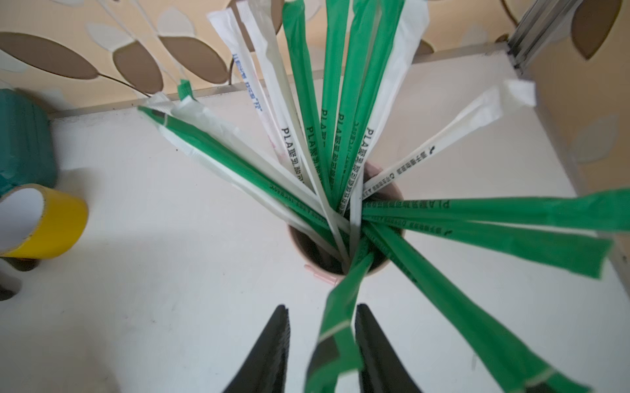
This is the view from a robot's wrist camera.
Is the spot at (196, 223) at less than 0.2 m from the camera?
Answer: Nope.
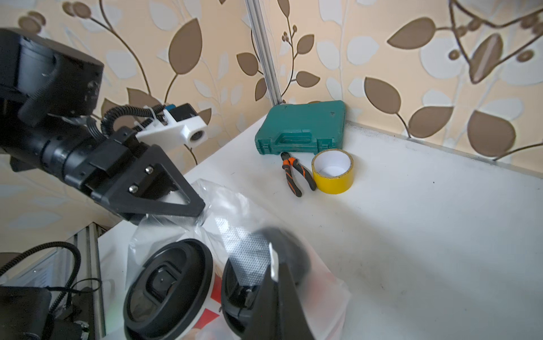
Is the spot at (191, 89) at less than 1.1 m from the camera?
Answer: Yep.
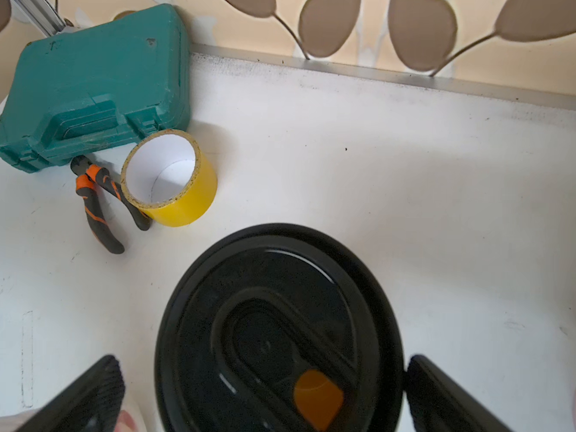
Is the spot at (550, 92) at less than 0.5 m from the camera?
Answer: Yep.
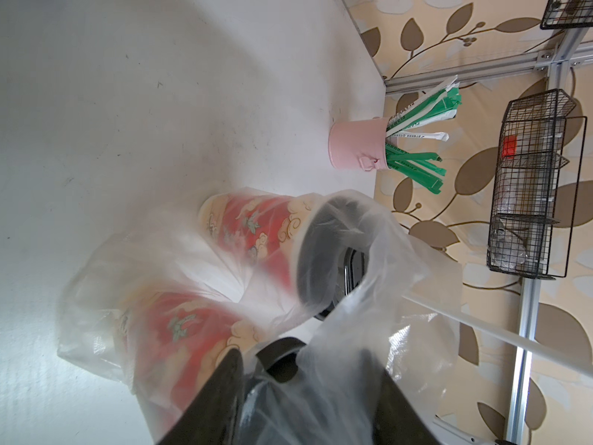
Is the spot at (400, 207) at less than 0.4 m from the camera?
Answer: Nope.
